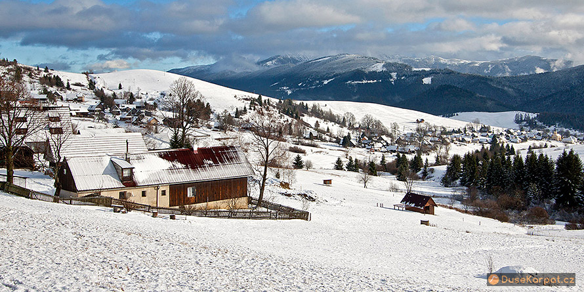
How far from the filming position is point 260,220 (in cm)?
3134

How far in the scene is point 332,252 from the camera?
75.8 feet

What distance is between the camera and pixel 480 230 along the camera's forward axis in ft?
133

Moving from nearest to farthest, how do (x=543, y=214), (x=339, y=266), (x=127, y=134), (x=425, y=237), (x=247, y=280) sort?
(x=247, y=280) → (x=339, y=266) → (x=425, y=237) → (x=127, y=134) → (x=543, y=214)

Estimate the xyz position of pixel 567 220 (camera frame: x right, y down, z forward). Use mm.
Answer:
(39647, 10654, 59719)

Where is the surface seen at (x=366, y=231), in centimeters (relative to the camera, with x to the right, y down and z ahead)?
(580, 664, 3234)

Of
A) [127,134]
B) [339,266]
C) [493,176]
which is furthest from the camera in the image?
[493,176]

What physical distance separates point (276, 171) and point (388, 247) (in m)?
33.7

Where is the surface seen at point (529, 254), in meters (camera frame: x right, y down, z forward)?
(15.91, 7.24, 27.80)

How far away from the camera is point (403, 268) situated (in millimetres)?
20531

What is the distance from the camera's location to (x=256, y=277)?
50.9ft

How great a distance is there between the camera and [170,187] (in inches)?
1287

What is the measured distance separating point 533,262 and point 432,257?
21.7ft

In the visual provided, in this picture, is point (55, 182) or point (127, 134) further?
point (127, 134)

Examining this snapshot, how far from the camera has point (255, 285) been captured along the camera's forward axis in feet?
47.8

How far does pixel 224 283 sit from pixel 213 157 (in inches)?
889

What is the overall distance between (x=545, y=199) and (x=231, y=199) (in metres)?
56.3

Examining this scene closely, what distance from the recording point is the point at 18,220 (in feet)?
64.5

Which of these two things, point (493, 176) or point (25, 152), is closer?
point (25, 152)

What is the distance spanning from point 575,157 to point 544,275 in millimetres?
58991

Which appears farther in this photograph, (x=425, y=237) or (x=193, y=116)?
(x=193, y=116)

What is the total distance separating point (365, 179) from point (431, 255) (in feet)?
170

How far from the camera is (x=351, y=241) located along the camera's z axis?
27047 millimetres
